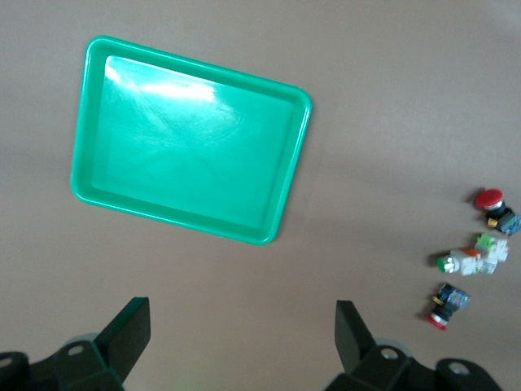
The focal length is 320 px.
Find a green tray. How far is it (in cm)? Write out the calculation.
Location: (187, 142)
Edges: (78, 114), (293, 171)
Apparent size = sqrt((293 - 78)^2 + (171 - 114)^2) = 222 px
Physical size ≈ 33.5 cm
Depth = focal length * physical size / apparent size = 320 * 33.5 / 222 = 48.3 cm
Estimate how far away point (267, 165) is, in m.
0.510
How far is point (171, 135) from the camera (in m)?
0.498
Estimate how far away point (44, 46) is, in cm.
46.6
